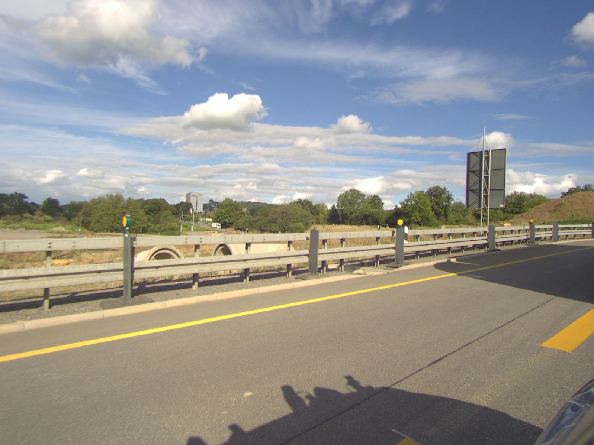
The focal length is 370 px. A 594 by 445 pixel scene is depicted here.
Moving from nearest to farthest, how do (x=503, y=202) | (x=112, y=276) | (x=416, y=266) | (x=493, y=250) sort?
(x=112, y=276) < (x=416, y=266) < (x=493, y=250) < (x=503, y=202)

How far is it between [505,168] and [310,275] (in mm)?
15453

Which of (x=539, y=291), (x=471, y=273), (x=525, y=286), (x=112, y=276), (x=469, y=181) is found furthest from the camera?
(x=469, y=181)

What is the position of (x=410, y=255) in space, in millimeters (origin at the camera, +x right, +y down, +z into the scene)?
(4498, 1265, 14950)

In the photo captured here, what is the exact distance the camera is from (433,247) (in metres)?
13.9

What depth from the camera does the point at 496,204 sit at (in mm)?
19833

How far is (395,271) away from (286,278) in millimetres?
3557

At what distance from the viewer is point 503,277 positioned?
9.87 meters

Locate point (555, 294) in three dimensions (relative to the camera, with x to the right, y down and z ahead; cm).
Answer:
(522, 140, 770)

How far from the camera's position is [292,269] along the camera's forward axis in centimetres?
1110

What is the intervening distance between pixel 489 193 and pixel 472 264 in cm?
906

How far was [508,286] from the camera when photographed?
8500 millimetres

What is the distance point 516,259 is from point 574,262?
5.70 feet

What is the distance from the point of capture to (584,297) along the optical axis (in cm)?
742

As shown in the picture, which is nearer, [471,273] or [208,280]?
[208,280]

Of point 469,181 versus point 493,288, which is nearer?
point 493,288

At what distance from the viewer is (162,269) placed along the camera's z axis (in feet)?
22.2

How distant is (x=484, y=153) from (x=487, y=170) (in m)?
0.91

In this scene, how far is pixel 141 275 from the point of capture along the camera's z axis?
21.3 feet

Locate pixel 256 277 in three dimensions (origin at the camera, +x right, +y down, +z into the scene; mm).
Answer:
(-1039, 1346, 9366)

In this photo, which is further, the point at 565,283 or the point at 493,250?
the point at 493,250

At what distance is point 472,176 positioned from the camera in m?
20.7

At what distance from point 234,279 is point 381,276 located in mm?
3869
